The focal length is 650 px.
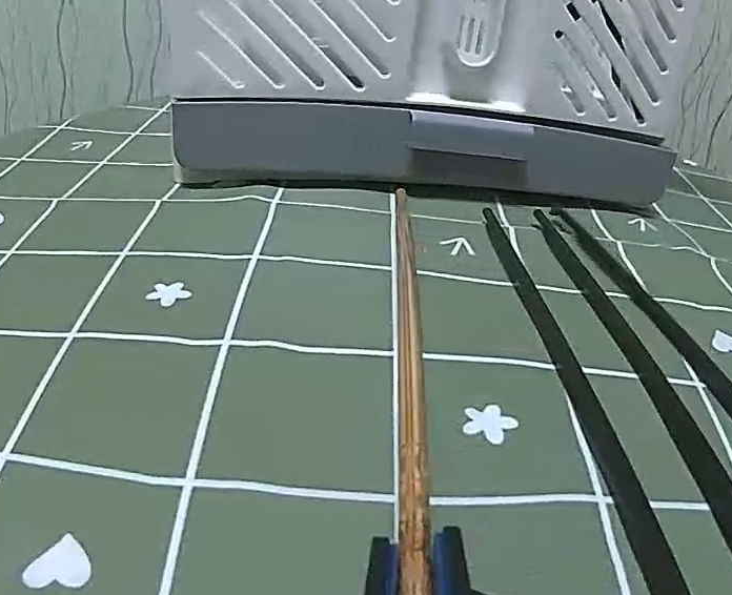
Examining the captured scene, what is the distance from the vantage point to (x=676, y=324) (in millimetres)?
212

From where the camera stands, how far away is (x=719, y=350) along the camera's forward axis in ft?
0.67

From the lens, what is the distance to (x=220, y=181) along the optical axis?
282 mm

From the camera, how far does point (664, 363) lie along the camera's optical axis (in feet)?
0.63

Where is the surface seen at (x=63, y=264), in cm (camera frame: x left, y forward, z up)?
(10.8, 21.5, 1.5)

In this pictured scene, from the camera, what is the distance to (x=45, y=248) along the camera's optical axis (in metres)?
0.22

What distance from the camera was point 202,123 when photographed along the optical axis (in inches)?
10.38

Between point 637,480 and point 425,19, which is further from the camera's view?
point 425,19

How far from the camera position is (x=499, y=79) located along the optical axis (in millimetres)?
279

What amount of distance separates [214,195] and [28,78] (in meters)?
0.59

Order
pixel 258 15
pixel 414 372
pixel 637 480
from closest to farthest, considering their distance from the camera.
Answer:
1. pixel 637 480
2. pixel 414 372
3. pixel 258 15

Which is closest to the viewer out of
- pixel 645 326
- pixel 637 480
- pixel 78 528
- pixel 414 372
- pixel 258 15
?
pixel 78 528

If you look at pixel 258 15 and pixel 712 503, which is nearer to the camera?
pixel 712 503

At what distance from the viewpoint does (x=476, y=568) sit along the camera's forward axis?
0.406ft

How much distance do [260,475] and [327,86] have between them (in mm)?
183

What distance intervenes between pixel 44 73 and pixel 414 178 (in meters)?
0.61

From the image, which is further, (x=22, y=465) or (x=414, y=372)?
(x=414, y=372)

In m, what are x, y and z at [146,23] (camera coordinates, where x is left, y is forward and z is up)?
(0.247, 0.658, 0.316)

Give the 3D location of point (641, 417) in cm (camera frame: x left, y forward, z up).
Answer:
(-7.7, 16.8, -3.2)

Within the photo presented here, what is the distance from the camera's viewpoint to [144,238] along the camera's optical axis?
0.23m

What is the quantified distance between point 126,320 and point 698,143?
2.289ft

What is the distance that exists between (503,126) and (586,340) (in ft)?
0.37

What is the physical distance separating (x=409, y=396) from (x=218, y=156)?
0.16 meters
